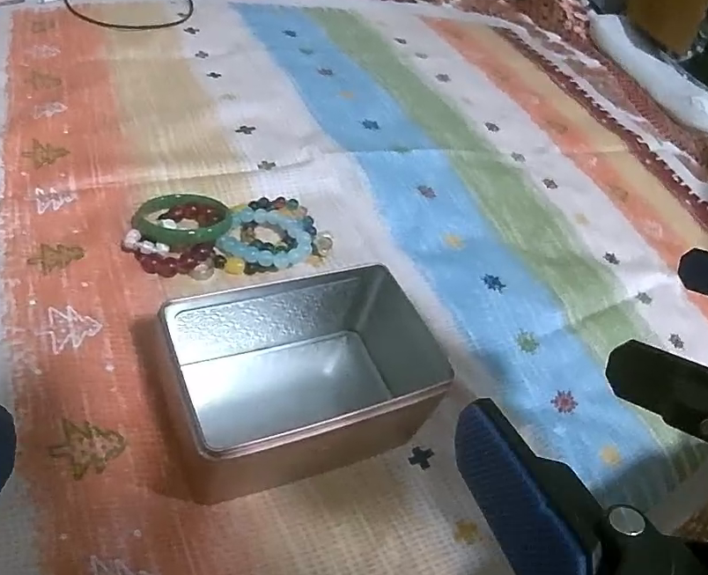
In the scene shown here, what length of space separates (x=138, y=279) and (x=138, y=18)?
1.485 feet

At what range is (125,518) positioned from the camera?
0.241 m

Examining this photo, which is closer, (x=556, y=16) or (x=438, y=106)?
(x=438, y=106)

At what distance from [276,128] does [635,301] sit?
0.402 metres

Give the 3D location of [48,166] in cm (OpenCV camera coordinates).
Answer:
(-25.2, -10.1, 39.3)

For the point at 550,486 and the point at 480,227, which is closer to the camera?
the point at 550,486

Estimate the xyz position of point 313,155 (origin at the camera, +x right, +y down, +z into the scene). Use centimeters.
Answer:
(-3.5, -12.3, 49.6)

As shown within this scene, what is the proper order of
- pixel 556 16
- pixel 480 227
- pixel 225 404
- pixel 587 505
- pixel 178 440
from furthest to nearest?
pixel 556 16 → pixel 480 227 → pixel 225 404 → pixel 178 440 → pixel 587 505

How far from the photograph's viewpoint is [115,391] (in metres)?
0.288

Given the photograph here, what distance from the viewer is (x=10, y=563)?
0.657 feet

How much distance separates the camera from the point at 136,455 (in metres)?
0.267

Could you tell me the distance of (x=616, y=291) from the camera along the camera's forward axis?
49.7 cm

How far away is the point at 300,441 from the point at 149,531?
9.3 centimetres

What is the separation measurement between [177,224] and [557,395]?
0.321m

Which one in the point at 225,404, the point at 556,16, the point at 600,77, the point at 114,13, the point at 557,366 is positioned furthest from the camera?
the point at 556,16

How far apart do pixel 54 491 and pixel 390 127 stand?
0.480 m

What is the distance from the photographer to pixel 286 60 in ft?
2.045

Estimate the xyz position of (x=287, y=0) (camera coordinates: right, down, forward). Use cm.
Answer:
(-8.8, -45.3, 76.9)

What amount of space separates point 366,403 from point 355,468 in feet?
0.148

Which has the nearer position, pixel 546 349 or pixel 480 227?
pixel 546 349

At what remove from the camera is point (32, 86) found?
0.460 meters

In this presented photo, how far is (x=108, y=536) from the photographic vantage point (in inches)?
9.09

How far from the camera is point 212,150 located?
0.467 m
